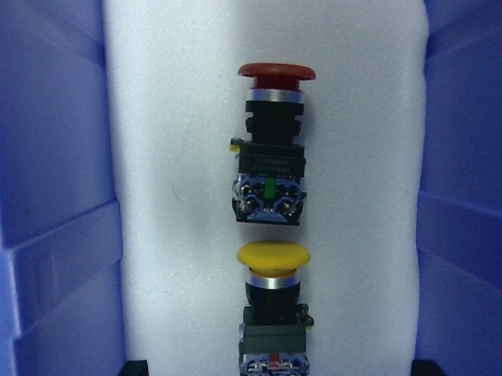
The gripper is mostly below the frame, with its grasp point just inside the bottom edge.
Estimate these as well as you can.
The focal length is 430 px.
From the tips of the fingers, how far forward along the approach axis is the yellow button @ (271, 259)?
61 mm.
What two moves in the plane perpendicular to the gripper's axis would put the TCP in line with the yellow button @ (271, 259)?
2 mm to the left / 28 mm up.
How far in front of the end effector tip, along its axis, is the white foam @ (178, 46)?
83 mm.
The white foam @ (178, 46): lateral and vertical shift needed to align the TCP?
51 mm to the left / 138 mm up.
